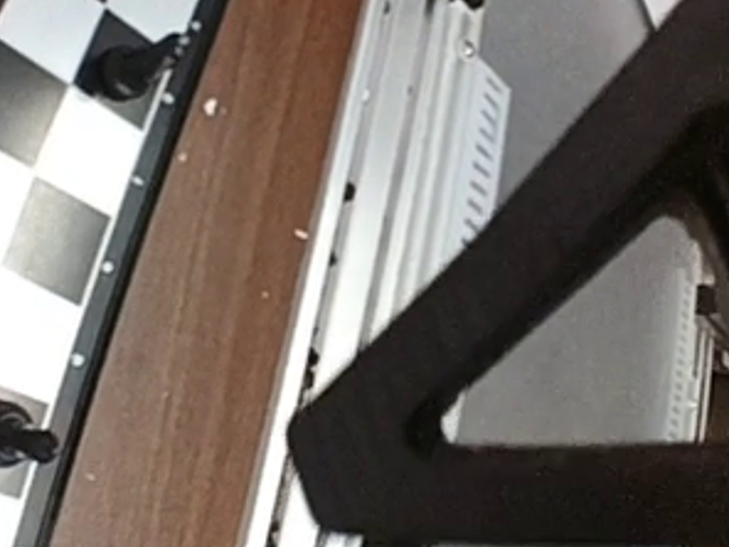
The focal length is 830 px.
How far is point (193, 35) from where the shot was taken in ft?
0.933

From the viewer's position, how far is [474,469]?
0.285 feet

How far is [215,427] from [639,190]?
0.831ft

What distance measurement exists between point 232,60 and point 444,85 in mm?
144

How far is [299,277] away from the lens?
350 millimetres

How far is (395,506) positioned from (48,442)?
0.470ft

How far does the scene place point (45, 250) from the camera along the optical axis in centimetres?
23.8

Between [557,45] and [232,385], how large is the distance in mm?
352

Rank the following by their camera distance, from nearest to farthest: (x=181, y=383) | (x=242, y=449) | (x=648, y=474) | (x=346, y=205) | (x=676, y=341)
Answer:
1. (x=648, y=474)
2. (x=181, y=383)
3. (x=242, y=449)
4. (x=346, y=205)
5. (x=676, y=341)

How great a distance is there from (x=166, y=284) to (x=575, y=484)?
23.3 centimetres

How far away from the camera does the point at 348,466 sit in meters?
0.092

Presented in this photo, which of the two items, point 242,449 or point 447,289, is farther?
point 242,449

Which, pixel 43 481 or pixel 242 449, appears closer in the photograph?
pixel 43 481

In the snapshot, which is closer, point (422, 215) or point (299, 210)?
point (299, 210)

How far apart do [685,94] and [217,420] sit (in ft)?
0.857

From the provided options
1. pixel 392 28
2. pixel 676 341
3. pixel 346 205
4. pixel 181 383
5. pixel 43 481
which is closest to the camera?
pixel 43 481

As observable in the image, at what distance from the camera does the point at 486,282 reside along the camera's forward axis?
8.7 centimetres

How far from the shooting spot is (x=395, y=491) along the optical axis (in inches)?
3.54

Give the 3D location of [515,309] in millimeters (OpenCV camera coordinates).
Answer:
(16, 4, 86)

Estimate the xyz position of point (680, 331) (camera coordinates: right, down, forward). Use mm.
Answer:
(286, 56, 716)

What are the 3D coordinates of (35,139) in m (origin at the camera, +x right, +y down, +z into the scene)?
(-0.100, -0.040, 0.236)

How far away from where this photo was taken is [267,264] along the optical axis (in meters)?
0.334

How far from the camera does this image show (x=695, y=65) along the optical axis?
0.075 m
